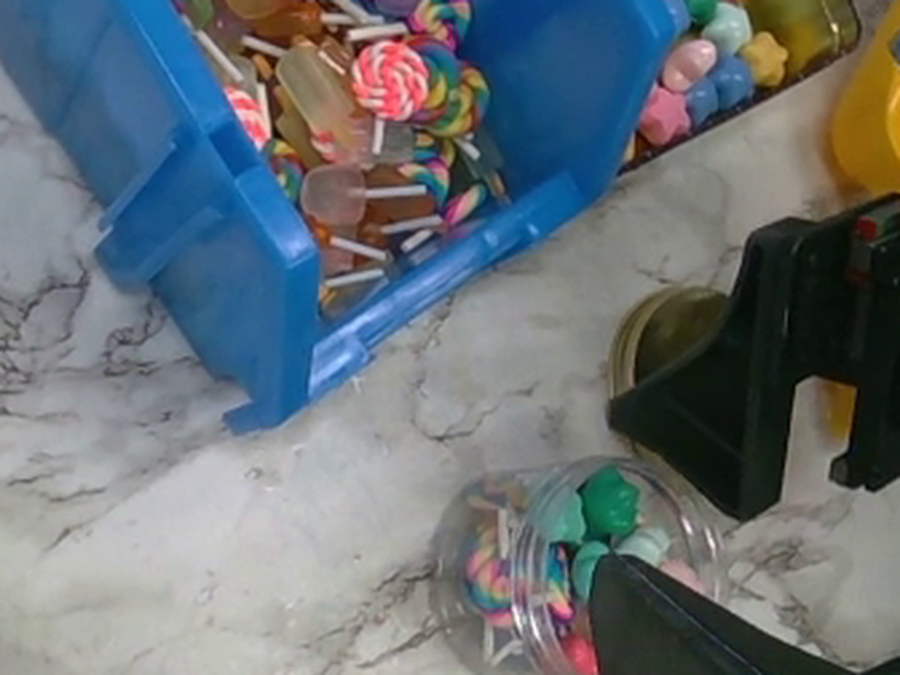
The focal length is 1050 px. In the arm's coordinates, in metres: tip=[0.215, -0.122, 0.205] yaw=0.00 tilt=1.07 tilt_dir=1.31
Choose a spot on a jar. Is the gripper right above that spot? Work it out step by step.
Jar: pixel (523, 537)
Going straight down, the gripper lands at: (38, 587)
Gap right in the picture ≈ 0.144 m
Gap up in the picture ≈ 0.016 m
Picture right, in the arm's axes = (cos(yaw), sin(yaw)) = (cos(0.00), sin(0.00)) = (1.000, 0.000)
Picture up, in the arm's axes = (-sin(yaw), cos(yaw)) = (0.000, 1.000)
Move = gap right · picture right + gap up · picture up = 0.144 · (1.000, 0.000) + 0.016 · (0.000, 1.000) = (0.144, 0.016) m
Target = tip + move = (0.215, -0.122) + (0.144, 0.016) = (0.359, -0.106) m
Length of the move = √(0.144² + 0.016²) = 0.145 m
Lined up (within 0.02 m)? 0.145 ≥ 0.02, so no
